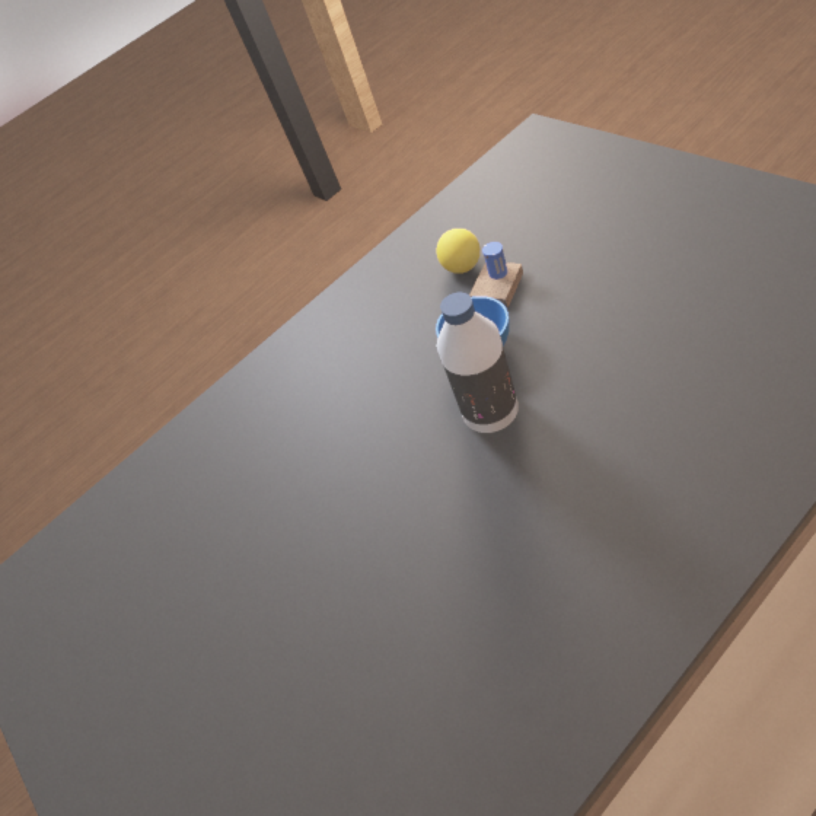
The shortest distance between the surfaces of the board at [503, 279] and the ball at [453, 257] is 0.4 inches.
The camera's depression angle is 49 deg.
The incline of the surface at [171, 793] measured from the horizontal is 0 deg.
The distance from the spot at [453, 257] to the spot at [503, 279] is 2.7 inches.
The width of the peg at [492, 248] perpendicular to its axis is 1.0 inches.
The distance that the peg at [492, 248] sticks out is 1.6 inches.
